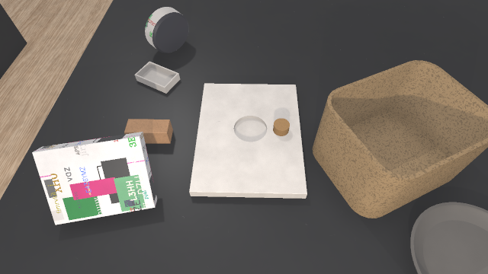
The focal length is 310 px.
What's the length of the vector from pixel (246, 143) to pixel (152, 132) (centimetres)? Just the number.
14.8
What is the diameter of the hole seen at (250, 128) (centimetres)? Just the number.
5.5
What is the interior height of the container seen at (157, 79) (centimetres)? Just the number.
1.3
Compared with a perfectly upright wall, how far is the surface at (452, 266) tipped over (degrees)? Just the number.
90
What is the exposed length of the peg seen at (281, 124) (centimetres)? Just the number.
1.5
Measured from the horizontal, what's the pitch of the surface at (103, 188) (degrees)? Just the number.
51
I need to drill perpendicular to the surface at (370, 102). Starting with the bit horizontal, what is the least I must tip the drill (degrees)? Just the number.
0
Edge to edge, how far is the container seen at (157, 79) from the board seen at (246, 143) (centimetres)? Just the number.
5.6
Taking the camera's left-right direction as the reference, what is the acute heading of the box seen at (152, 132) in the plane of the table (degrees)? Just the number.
1
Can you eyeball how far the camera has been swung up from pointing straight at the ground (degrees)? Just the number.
36
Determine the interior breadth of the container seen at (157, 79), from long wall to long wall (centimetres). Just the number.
3.9
